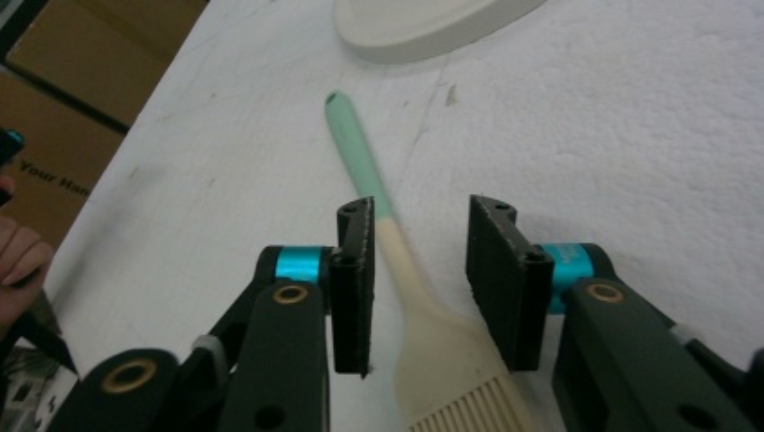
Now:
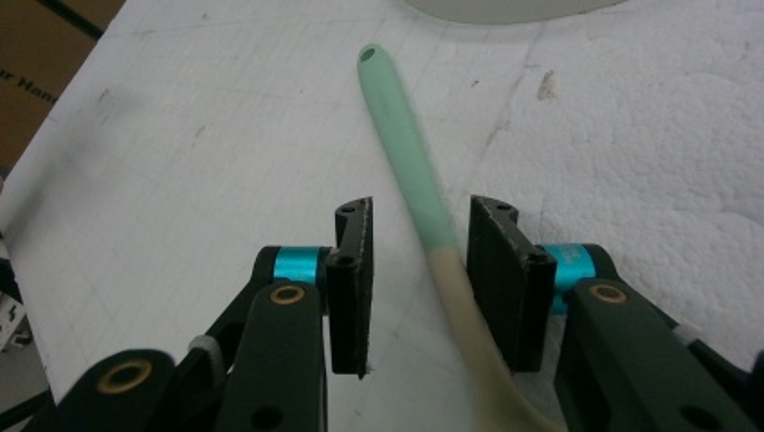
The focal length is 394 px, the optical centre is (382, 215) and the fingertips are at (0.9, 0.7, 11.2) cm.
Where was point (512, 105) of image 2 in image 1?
[430, 113]
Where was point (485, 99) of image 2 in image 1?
[412, 114]
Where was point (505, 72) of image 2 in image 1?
[425, 92]
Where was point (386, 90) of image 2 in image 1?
[344, 121]
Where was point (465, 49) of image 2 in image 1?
[399, 82]
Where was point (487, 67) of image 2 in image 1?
[413, 91]
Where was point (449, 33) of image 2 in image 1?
[388, 73]
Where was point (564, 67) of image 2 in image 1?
[462, 81]
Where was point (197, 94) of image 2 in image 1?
[208, 155]
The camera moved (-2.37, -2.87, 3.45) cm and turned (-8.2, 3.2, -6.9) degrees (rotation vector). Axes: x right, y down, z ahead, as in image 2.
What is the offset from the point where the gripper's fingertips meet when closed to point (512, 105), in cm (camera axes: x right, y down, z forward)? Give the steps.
In image 1: (430, 113)
Lens distortion: small
Without the rotation = (430, 113) rotated by (8.2, -3.2, 6.9) degrees = (425, 57)
Disparity in x = 425 - 512 = -87 px
Pixels from centre = 425 - 382 = 43 px
Depth = (focal length * move right - pixels from centre * move ahead) / disparity = (394 * (-2.37) - 43 * 3.45) / (-87) = (-933.78 - 148.35) / (-87) = -1082.13 / (-87) = 12.4 cm
Right of the camera = (x - centre x) * depth / focal length = (512 - 382) * 12.4 / 394 = 4.1 cm
Down from the camera = (y - centre y) * depth / focal length = (105 - 215) * 12.4 / 394 = -3.5 cm
Offset = (right, down, depth) - fingertips = (4.1, -3.5, 12.4) - (0.9, 0.7, 11.2) = (3.2, -4.2, 1.2) cm
Between the fingers? no
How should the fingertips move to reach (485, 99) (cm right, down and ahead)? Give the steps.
In image 1: (412, 114)
Lens distortion: small
Without the rotation = (412, 114) rotated by (8.2, -3.2, 6.9) degrees = (407, 55)
Disparity in x = 407 - 485 = -78 px
Pixels from centre = 407 - 382 = 25 px
Depth = (focal length * move right - pixels from centre * move ahead) / disparity = (394 * (-2.37) - 25 * 3.45) / (-78) = (-933.78 - 86.25) / (-78) = -1020.03 / (-78) = 13.1 cm
Right of the camera = (x - centre x) * depth / focal length = (485 - 382) * 13.1 / 394 = 3.4 cm
Down from the camera = (y - centre y) * depth / focal length = (99 - 215) * 13.1 / 394 = -3.9 cm
Offset = (right, down, depth) - fingertips = (3.4, -3.9, 13.1) - (0.9, 0.7, 11.2) = (2.5, -4.6, 1.9) cm
Between the fingers? no
